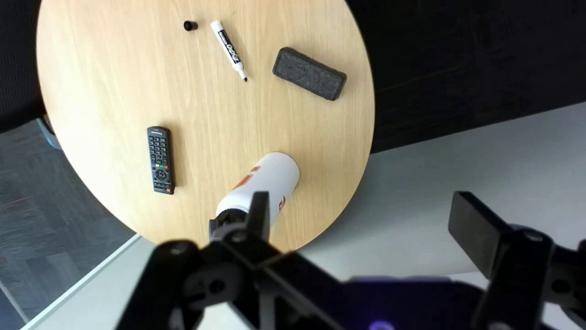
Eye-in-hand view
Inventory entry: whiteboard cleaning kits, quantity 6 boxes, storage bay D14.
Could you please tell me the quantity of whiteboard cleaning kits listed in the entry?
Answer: The entry lists 6 boxes of whiteboard cleaning kits.
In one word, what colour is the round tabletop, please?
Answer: Beige
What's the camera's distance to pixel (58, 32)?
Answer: 0.716 m
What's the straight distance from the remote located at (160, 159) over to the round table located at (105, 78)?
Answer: 0.209 m
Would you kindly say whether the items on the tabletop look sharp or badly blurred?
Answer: Fairly sharp
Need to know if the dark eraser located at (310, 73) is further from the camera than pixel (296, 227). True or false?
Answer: false
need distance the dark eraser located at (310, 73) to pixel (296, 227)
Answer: 0.345 m
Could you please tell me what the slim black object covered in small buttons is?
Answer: A remote control
